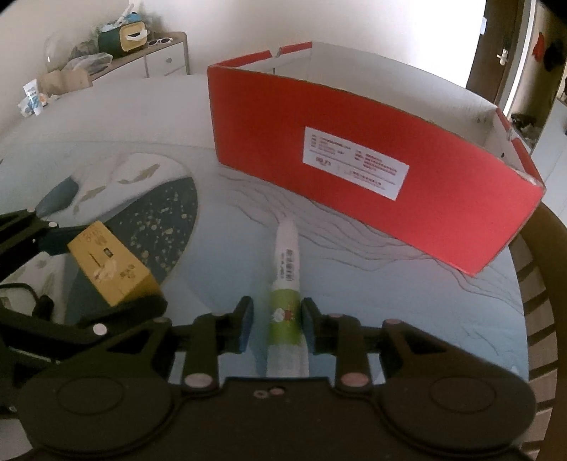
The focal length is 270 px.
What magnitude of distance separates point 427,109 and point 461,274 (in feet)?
0.72

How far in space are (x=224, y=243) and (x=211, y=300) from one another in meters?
0.05

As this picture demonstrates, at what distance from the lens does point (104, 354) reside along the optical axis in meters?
0.06

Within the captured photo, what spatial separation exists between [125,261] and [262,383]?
10.8cm

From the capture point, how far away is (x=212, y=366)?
6.6 cm

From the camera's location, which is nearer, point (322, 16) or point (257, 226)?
point (257, 226)

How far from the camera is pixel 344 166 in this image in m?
0.18

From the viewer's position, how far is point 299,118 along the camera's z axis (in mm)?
175

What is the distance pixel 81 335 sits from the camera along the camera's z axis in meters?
0.08

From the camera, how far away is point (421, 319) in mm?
159

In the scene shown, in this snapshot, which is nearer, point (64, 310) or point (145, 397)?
point (145, 397)

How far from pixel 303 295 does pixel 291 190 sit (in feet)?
0.33

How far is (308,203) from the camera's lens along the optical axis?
0.23 metres

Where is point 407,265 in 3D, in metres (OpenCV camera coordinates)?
(0.096, 0.027, 0.188)

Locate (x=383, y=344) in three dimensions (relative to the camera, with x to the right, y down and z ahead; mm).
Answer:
(38, 43, 89)

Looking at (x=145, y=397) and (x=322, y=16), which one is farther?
(x=322, y=16)

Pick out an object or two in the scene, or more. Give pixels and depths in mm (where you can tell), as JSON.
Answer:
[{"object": "open red box", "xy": [355, 170], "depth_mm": 182}, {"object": "low cabinet", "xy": [155, 59], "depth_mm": 794}, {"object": "round glass table", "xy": [408, 285]}]

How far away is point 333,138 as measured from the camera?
17.2 cm
